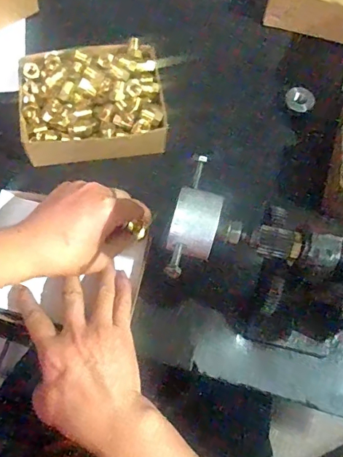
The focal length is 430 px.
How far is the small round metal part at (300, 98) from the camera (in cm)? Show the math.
Opposite edges: (284, 100), (315, 100)
Real size: about 3.9 cm
Size in the image = 315 - 284 = 31 px
Distance from the camera = focal length * real size / size in the image = 430 * 3.9 / 31 = 54.1 cm
